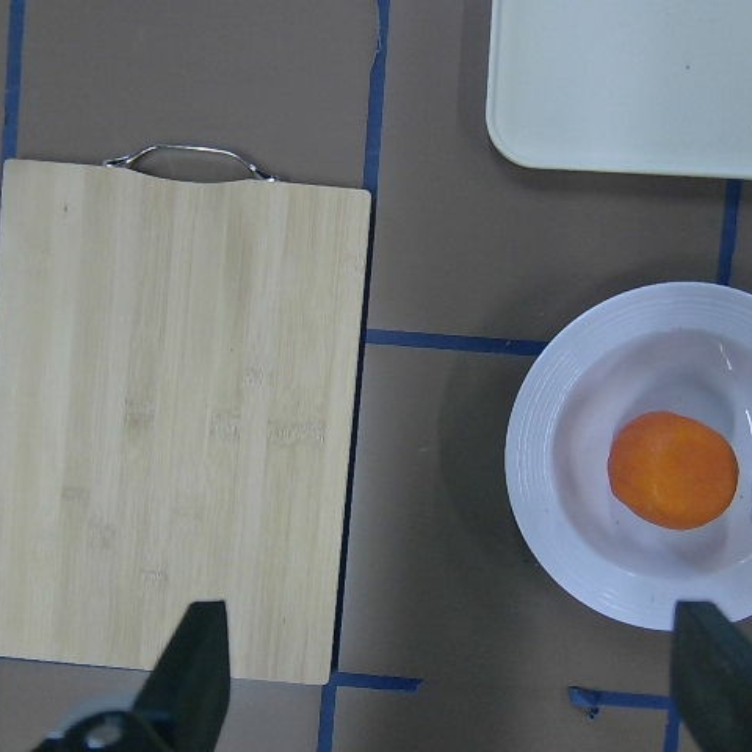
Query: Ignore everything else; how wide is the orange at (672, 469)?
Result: 76 millimeters.
